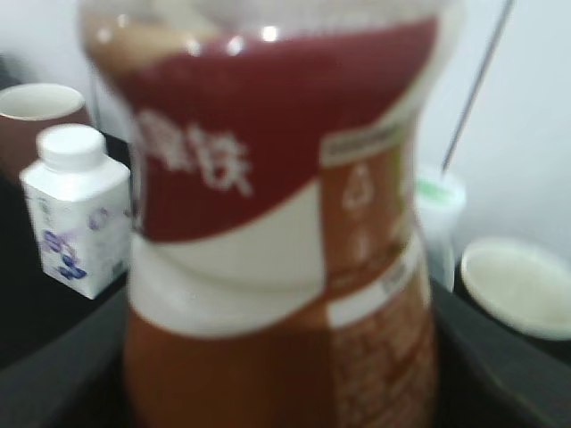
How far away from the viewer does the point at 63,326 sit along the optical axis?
1.164 feet

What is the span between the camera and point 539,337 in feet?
1.169

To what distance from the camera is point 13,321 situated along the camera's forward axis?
0.360 m

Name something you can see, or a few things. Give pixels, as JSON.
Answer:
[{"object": "bottle", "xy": [277, 223]}]

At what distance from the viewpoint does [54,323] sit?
0.357 metres
